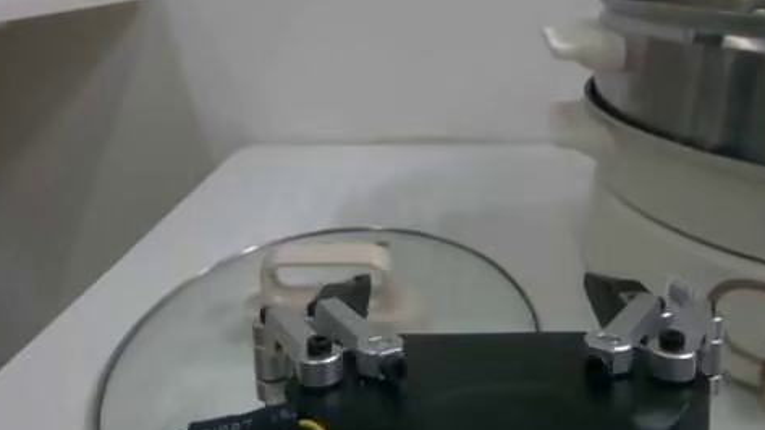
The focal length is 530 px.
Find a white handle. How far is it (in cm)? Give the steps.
Position in the image: (584, 42)
Endpoints: (547, 45), (625, 45)
Size in pixels = 625 - 547 = 78 px
Real size ≈ 4.7 cm
Depth = focal length · real size / size in pixels = 530 · 4.7 / 78 = 31.9 cm
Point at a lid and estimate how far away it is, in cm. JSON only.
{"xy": [178, 370], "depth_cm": 34.0}
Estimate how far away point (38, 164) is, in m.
0.729
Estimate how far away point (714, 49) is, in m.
0.264
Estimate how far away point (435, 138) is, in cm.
70.7
